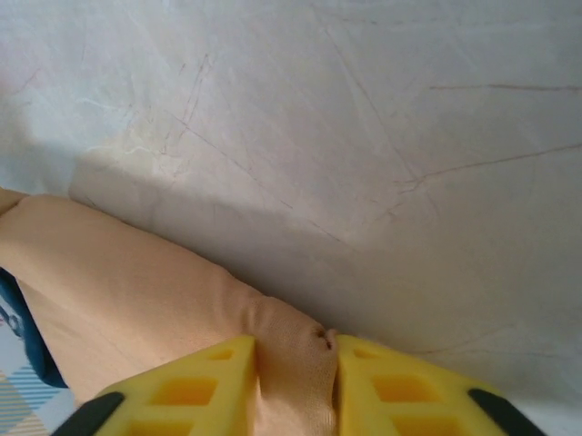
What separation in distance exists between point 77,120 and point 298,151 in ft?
0.362

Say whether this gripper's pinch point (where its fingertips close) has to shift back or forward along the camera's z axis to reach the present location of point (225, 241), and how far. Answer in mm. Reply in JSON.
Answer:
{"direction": "forward", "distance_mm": 24}

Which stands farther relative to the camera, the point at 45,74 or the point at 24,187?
the point at 24,187

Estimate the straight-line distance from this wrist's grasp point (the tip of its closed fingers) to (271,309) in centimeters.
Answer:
1.5

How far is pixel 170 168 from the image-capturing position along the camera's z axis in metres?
0.117

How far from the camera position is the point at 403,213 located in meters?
0.071

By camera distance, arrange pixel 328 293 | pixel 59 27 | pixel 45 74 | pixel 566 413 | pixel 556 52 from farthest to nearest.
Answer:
pixel 45 74 → pixel 59 27 → pixel 328 293 → pixel 566 413 → pixel 556 52

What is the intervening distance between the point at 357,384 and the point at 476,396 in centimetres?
2.0

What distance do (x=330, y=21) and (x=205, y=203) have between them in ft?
0.223

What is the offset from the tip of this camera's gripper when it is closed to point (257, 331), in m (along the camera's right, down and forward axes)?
(-0.010, -0.004, 0.006)

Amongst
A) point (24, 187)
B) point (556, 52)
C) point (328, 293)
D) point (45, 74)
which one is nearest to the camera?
point (556, 52)

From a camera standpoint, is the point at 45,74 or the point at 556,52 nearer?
the point at 556,52

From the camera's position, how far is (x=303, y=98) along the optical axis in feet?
0.240

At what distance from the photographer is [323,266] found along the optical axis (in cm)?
9.3

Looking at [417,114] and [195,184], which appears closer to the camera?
[417,114]

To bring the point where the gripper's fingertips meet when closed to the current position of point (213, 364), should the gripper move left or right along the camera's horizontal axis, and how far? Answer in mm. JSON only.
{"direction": "left", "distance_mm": 17}

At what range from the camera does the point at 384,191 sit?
0.235 ft

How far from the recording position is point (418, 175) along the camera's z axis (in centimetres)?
6.6

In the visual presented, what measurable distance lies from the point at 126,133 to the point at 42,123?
77 millimetres

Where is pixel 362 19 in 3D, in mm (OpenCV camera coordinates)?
(13, -33, 59)

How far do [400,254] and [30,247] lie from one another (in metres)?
0.175

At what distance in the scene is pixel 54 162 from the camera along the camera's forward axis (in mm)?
182

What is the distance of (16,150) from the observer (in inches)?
8.40

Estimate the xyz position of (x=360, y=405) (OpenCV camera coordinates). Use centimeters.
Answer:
(1.3, 3.2, 6.1)

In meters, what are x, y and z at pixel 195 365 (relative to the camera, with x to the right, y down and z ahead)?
(-0.019, 0.030, 0.073)

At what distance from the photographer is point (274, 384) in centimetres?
9.4

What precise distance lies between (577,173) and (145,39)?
100 mm
